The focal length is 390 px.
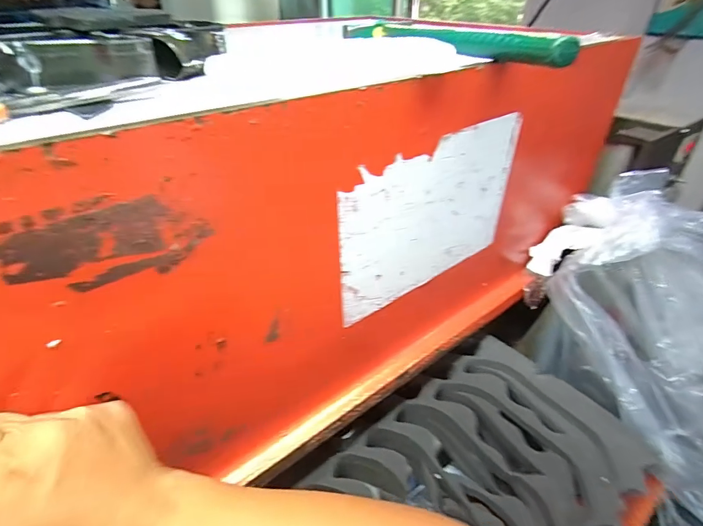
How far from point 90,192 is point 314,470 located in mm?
385

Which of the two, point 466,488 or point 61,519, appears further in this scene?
point 466,488

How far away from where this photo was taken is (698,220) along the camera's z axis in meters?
0.522

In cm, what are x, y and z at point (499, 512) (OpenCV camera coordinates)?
(16.2, 27.3, 42.3)

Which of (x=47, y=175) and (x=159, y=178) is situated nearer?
(x=47, y=175)

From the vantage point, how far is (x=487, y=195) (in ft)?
1.478

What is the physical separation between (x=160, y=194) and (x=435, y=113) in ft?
0.755

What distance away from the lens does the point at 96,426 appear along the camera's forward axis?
211 mm

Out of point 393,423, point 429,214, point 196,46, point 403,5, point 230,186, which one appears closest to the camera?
point 230,186

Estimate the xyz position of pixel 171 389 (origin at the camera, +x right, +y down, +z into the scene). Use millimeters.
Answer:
(-135, 95, 290)

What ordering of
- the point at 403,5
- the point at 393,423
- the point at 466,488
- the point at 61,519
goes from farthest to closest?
the point at 403,5 → the point at 393,423 → the point at 466,488 → the point at 61,519

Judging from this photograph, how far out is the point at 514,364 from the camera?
56.4cm

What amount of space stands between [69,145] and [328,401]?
0.341 meters

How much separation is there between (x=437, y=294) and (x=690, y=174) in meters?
1.233

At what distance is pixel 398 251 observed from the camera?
38.8 centimetres

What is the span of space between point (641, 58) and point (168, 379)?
4.928ft

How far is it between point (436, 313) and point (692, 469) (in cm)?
37.0

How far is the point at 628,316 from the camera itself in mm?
570

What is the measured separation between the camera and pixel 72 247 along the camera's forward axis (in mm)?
204

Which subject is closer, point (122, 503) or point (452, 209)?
point (122, 503)

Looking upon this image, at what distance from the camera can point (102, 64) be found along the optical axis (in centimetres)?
26.6

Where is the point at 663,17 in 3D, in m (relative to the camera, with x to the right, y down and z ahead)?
(0.860, -0.677, 1.065)

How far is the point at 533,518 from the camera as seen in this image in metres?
0.428
